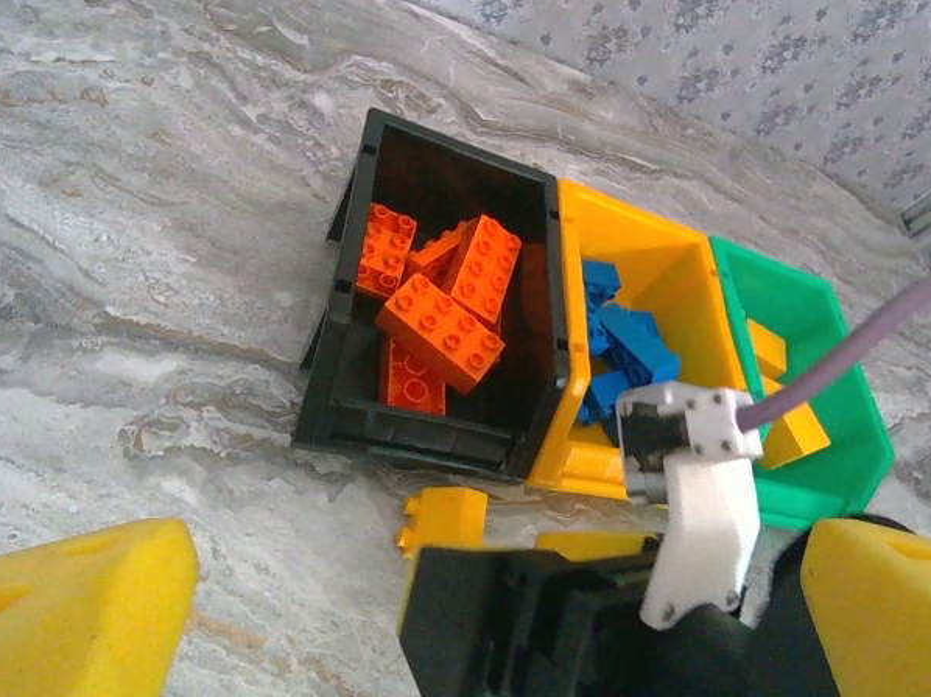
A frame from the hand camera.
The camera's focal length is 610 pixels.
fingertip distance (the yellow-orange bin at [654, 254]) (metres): 0.358
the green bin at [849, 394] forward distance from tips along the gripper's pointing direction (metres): 0.291
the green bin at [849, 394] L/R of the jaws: right
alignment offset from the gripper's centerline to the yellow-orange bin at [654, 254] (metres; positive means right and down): (0.108, 0.066)
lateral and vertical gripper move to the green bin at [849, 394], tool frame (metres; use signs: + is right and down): (0.243, 0.152)
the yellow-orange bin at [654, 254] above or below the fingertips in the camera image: above
